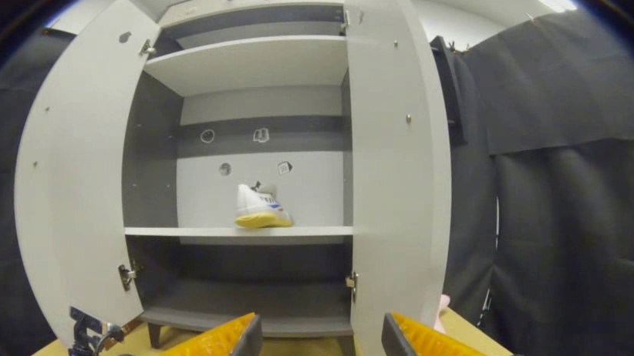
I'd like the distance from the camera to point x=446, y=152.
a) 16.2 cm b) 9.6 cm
a

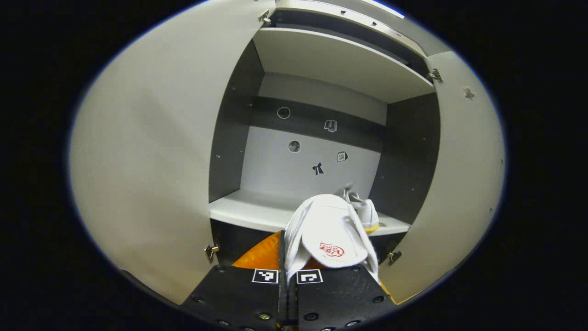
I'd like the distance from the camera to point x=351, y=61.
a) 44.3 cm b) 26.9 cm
b

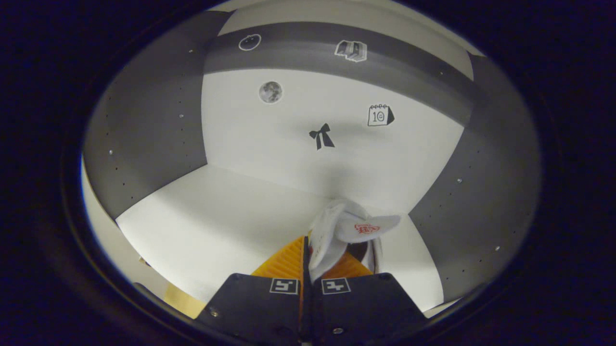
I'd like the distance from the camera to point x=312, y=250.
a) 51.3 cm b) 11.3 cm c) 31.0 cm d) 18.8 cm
b

